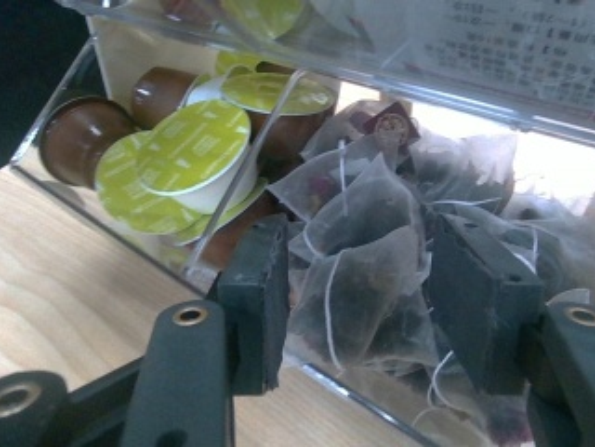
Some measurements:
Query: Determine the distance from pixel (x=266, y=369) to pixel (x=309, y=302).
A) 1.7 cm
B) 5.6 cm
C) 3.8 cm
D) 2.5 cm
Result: B
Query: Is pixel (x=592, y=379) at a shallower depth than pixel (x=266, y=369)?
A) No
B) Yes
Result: B
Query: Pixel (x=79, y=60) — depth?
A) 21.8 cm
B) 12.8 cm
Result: A
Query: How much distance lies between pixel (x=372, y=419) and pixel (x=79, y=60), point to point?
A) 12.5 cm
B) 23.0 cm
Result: B
